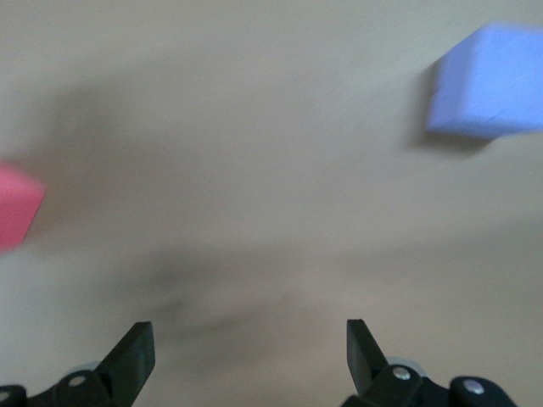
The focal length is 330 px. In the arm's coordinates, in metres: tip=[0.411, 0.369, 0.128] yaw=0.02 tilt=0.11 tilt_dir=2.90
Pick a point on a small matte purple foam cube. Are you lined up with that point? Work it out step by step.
Small matte purple foam cube: at (487, 97)
Spot straight below the gripper: (275, 258)
Error right in the image ~ 0.146 m
Error up in the image ~ 0.123 m
Image right, in the arm's axes = (cos(yaw), sin(yaw)) = (cos(0.02), sin(0.02)) = (1.000, 0.020)
Image up, in the arm's axes = (-sin(yaw), cos(yaw)) = (-0.020, 1.000)
Move = error right * image right + error up * image up = 0.146 * (1.000, 0.020) + 0.123 * (-0.020, 1.000) = (0.144, 0.126) m
New position = tip + move = (0.411, 0.369) + (0.144, 0.126) = (0.555, 0.495) m
Distance to move = sqrt(0.144**2 + 0.126**2) = 0.191 m
Lined up (within 0.02 m)? 0.191 >= 0.02, so no
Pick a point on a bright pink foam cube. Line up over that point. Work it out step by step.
Bright pink foam cube: at (21, 192)
Spot straight below the gripper: (275, 258)
Error right in the image ~ -0.214 m
Error up in the image ~ 0.063 m
Image right, in the arm's axes = (cos(yaw), sin(yaw)) = (cos(0.02), sin(0.02)) = (1.000, 0.020)
Image up, in the arm's axes = (-sin(yaw), cos(yaw)) = (-0.020, 1.000)
Move = error right * image right + error up * image up = -0.214 * (1.000, 0.020) + 0.063 * (-0.020, 1.000) = (-0.215, 0.059) m
New position = tip + move = (0.411, 0.369) + (-0.215, 0.059) = (0.196, 0.428) m
Distance to move = sqrt((-0.215)**2 + 0.059**2) = 0.223 m
Already lined up (within 0.02 m)? 0.223 >= 0.02, so no
